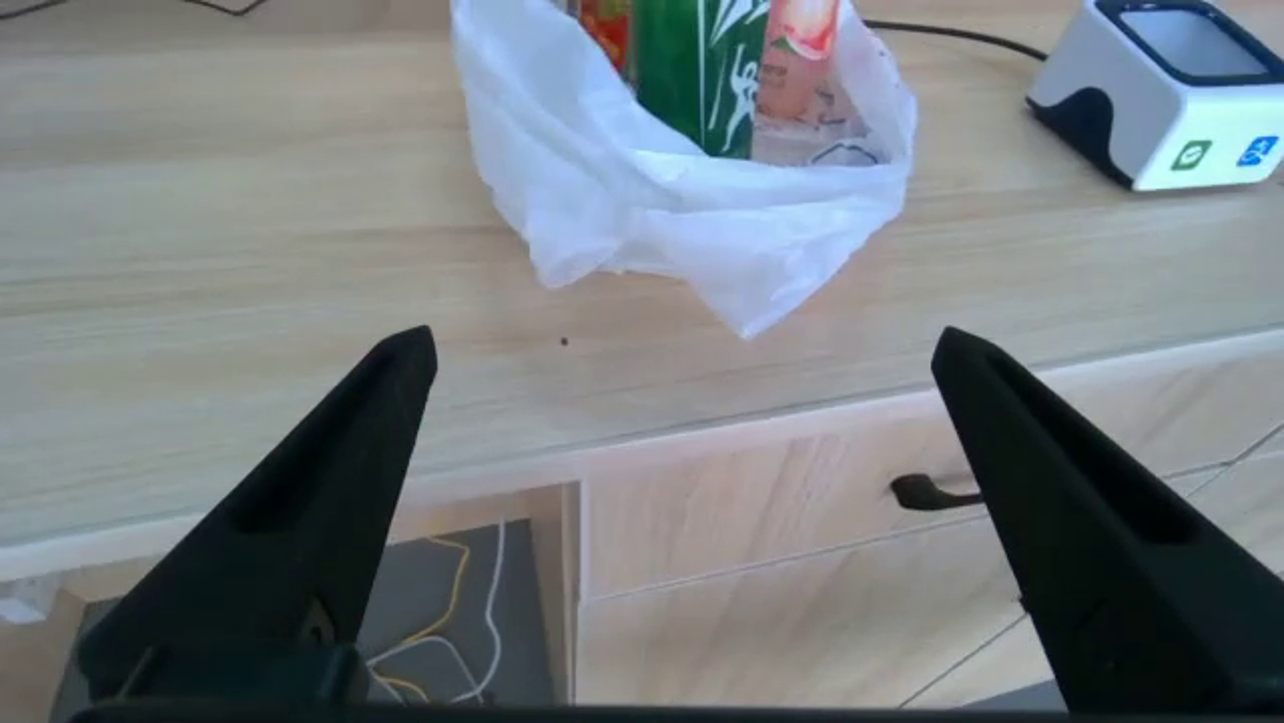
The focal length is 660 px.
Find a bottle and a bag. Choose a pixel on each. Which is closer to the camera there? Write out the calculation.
Bottle: at (791, 83), depth ≈ 39.1 cm
Bag: at (616, 199), depth ≈ 23.4 cm
Compare the depths: 23.4 < 39.1
Closer: bag
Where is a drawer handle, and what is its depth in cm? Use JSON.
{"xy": [915, 491], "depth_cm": 33.9}
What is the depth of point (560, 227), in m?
0.229
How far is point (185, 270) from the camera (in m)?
0.290
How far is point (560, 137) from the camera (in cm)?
24.0
